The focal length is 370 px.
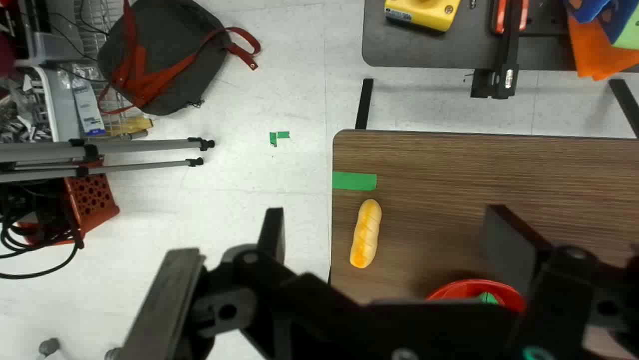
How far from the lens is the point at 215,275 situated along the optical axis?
10.8cm

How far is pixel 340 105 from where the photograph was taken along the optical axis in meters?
1.186

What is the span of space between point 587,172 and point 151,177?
4.605 feet

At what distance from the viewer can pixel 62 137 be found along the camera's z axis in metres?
1.214

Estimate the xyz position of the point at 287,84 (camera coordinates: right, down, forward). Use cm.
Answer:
(-10.7, -31.9, 120.8)

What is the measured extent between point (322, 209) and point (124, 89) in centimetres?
76.1

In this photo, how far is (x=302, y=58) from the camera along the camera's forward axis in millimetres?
1172

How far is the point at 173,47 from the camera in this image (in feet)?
3.768

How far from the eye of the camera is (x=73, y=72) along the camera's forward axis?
123.5 cm

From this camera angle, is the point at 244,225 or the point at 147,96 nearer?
the point at 147,96

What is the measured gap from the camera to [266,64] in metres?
1.205

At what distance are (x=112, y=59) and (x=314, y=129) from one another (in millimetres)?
680

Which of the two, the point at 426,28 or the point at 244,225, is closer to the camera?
the point at 426,28

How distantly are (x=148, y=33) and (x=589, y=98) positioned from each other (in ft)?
4.301

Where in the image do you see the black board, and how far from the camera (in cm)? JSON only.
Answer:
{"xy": [424, 49], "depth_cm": 44.5}

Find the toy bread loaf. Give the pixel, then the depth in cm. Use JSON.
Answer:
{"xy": [366, 233], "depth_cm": 48.7}

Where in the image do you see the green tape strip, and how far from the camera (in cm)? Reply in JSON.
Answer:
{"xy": [354, 181], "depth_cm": 50.8}

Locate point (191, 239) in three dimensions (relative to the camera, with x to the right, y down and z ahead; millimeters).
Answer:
(-518, 233, 1472)

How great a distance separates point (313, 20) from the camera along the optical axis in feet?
3.709

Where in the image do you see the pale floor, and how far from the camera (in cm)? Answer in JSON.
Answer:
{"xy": [260, 175], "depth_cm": 132.5}
